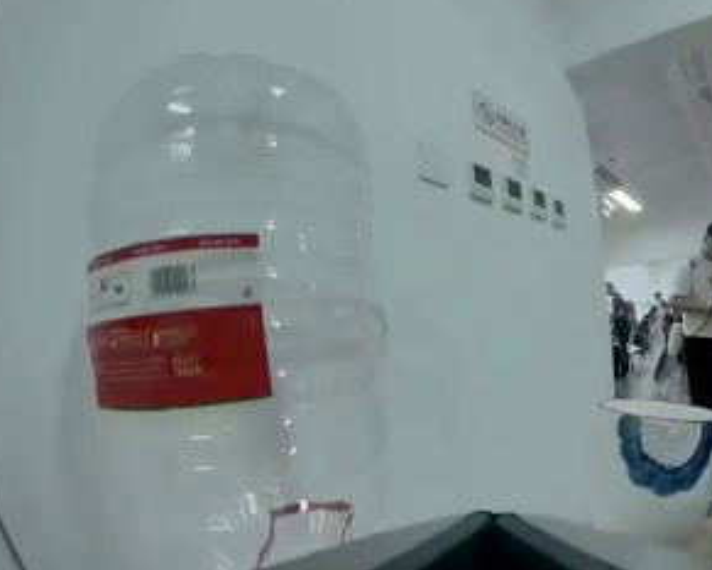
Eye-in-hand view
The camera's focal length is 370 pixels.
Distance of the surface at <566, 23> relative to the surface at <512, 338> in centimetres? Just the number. 148
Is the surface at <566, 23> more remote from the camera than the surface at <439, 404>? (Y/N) Y
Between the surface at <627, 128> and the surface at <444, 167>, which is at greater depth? surface at <627, 128>
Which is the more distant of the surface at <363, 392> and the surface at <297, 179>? surface at <363, 392>
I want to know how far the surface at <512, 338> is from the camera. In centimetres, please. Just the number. 83
